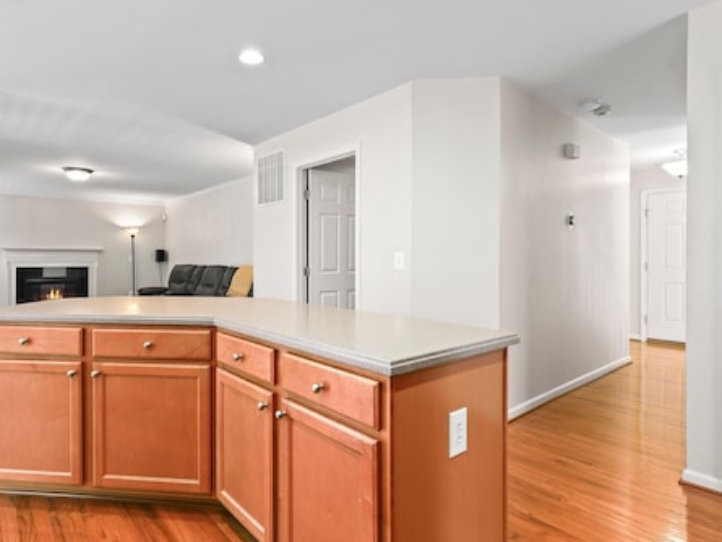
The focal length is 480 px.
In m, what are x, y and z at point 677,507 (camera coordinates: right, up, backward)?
(1.41, -1.07, -2.40)

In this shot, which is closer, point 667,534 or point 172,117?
point 667,534

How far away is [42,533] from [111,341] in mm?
797

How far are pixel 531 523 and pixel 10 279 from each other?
879 cm

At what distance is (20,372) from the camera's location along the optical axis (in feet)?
6.50

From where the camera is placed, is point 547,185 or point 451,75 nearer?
point 451,75

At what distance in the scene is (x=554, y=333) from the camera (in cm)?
403

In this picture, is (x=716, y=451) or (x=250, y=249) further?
(x=250, y=249)

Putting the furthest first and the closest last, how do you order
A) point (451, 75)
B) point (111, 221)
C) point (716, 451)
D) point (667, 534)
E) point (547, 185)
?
1. point (111, 221)
2. point (547, 185)
3. point (451, 75)
4. point (716, 451)
5. point (667, 534)

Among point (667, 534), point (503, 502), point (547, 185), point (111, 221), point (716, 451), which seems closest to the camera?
point (503, 502)

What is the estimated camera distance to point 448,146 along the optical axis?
3346mm

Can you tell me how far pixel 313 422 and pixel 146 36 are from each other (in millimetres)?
2291

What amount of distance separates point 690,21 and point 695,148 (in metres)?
0.63

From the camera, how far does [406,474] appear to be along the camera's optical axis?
128 cm

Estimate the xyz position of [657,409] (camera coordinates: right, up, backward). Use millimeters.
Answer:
(2166, -1023, -3883)

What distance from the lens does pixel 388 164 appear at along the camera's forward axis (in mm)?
3494

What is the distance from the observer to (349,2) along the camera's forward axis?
2.28 meters

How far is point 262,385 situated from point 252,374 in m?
0.08

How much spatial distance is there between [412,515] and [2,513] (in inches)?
73.1

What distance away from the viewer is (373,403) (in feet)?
4.12

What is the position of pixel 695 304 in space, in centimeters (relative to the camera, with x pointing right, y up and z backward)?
(165, -16, -264)

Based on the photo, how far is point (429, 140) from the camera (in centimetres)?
334

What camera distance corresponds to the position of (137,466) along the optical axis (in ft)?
6.50
